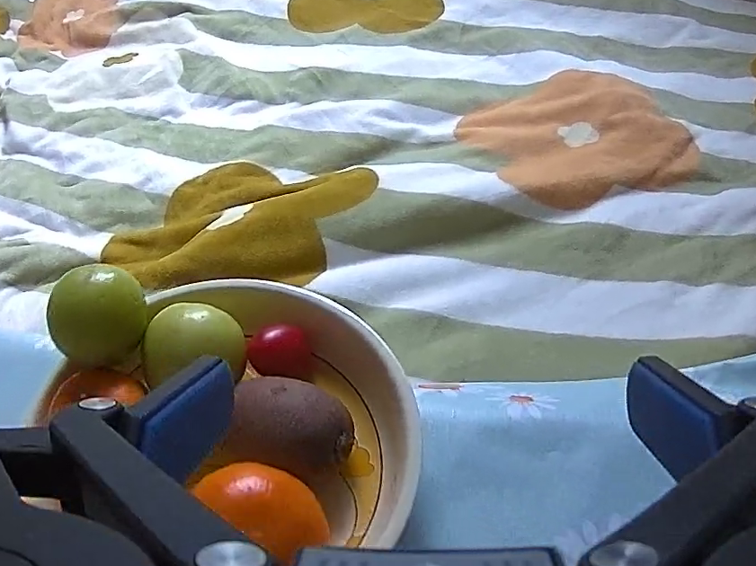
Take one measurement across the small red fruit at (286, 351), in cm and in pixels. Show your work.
Physical size ≈ 3.4 cm
Endpoints: (247, 351), (313, 351)
Size in the image = 313 - 247 = 66 px
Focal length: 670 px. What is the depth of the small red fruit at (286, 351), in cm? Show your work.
Distance = focal length * physical size / size in the image = 670 * 3.4 / 66 = 34.5 cm
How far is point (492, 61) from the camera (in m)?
0.934
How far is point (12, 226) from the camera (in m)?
0.736
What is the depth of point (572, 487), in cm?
29.7
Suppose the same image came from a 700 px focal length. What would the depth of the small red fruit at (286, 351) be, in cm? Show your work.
Distance = focal length * physical size / size in the image = 700 * 3.4 / 66 = 36.1 cm
